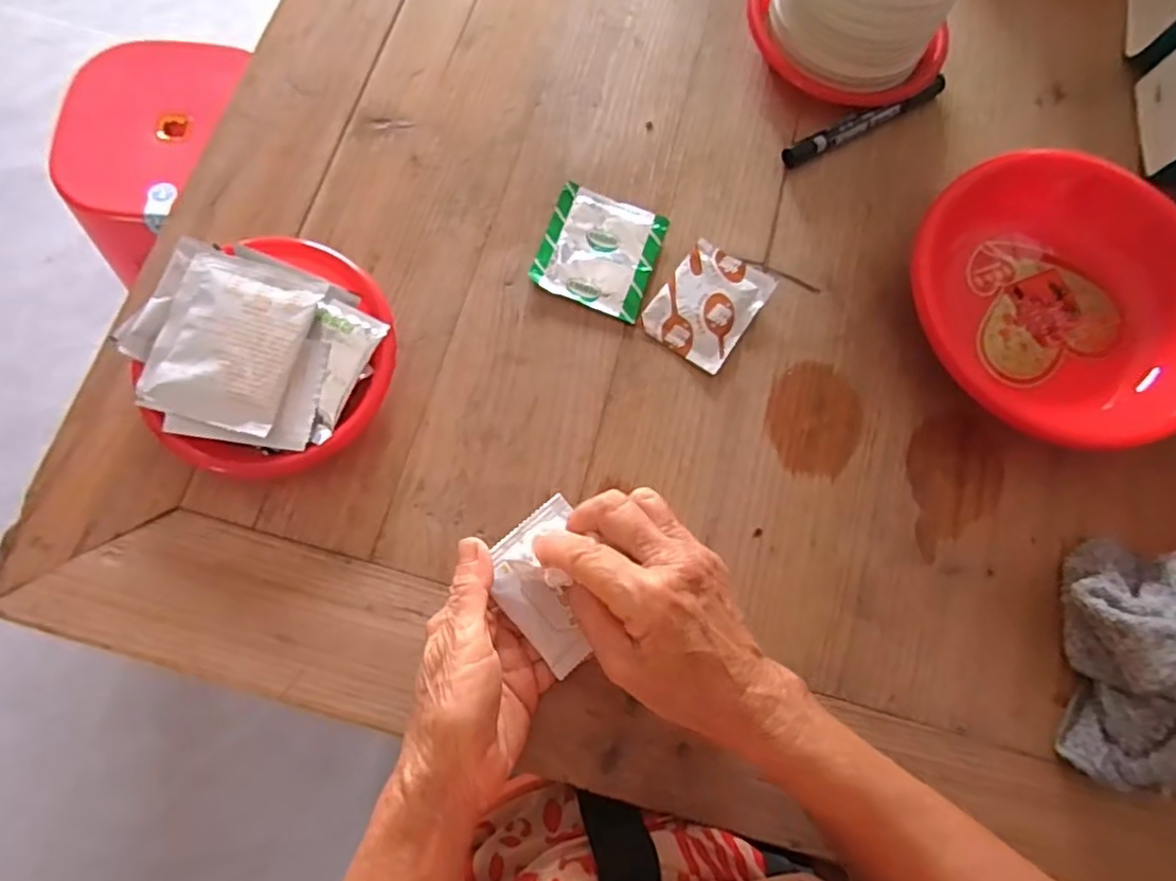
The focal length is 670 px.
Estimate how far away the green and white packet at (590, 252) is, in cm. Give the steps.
Opposite edges: (544, 231), (652, 273)
Physical size parallel to the image plane ≈ 7.5 cm
Apparent size = sqrt((652 - 544)^2 + (273 - 231)^2) = 116 px
Distance = focal length * physical size / apparent size = 670 * 7.5 / 116 = 43.3 cm
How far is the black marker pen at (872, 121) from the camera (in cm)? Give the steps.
Opposite edges: (782, 162), (945, 81)
Physical size parallel to the image plane ≈ 12.8 cm
Apparent size = sqrt((945 - 782)^2 + (162 - 81)^2) = 182 px
Distance = focal length * physical size / apparent size = 670 * 12.8 / 182 = 47.1 cm
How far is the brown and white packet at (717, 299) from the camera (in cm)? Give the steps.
Opposite edges: (737, 258), (672, 351)
Physical size parallel to the image plane ≈ 7.3 cm
Apparent size = sqrt((737 - 672)^2 + (351 - 258)^2) = 113 px
Distance = focal length * physical size / apparent size = 670 * 7.3 / 113 = 43.3 cm
